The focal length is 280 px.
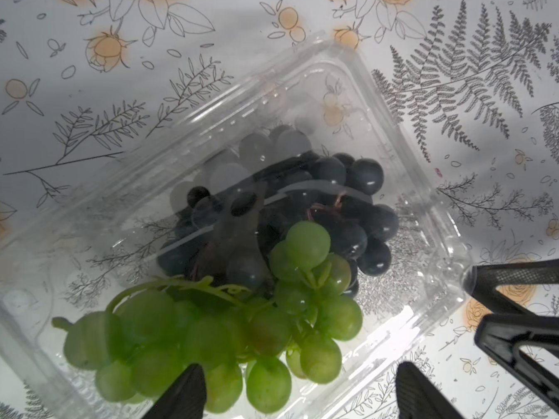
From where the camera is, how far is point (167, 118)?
6.60 inches

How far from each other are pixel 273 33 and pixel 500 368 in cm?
29.4

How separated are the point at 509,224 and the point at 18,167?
0.33m

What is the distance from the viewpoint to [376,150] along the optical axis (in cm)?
19.0

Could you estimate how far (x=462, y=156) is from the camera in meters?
0.20

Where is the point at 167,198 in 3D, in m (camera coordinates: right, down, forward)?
(-0.065, -0.006, 0.170)

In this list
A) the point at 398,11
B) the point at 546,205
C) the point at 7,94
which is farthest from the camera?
the point at 546,205

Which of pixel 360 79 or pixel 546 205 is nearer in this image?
pixel 360 79

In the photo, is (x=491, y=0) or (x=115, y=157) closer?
(x=115, y=157)

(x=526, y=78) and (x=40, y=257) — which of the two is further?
(x=526, y=78)

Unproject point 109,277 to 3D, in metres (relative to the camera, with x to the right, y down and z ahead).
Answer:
(-0.097, 0.037, 0.167)

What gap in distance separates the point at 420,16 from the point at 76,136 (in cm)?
22.6

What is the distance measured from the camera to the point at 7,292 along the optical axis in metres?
0.16

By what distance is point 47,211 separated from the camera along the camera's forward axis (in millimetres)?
160

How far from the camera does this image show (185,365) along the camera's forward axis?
0.11 metres

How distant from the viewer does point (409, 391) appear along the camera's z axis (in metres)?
0.08

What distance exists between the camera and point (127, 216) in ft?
0.55

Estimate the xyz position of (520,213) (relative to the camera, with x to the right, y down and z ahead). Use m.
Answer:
(0.194, 0.003, 0.213)

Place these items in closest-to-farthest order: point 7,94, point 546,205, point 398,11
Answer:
point 7,94
point 398,11
point 546,205

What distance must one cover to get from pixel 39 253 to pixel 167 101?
0.10 m

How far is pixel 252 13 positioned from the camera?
0.566 ft

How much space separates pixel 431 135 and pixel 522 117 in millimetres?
84

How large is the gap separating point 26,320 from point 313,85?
20.8 cm
